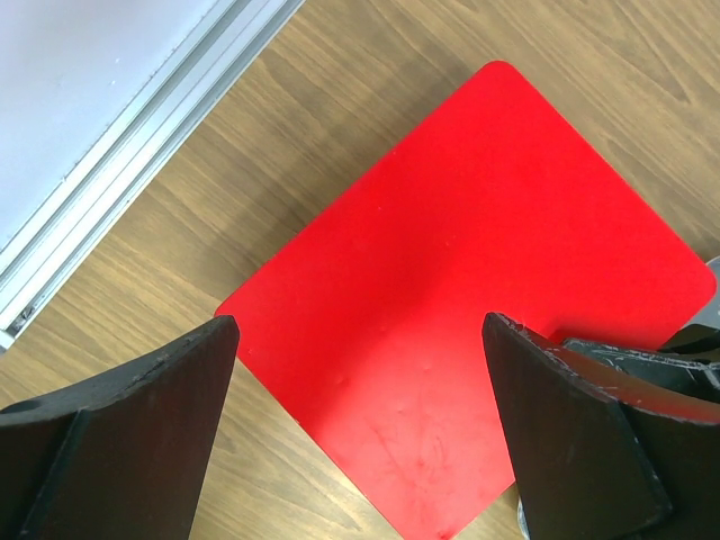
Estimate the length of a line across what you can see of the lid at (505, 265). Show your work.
Real span ≈ 24.5 cm
Opposite edges: (314, 442), (611, 168)
Apparent span = √((611 - 314)² + (442 - 168)²) = 404 px
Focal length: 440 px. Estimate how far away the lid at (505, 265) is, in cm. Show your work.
Depth = focal length × real span / apparent span = 440 × 24.5 / 404 = 26.7 cm
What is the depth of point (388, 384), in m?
0.27
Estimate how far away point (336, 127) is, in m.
0.33
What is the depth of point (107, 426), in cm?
7.6
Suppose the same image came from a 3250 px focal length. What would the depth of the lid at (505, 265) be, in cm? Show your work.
Depth = focal length × real span / apparent span = 3250 × 24.5 / 404 = 197.1 cm
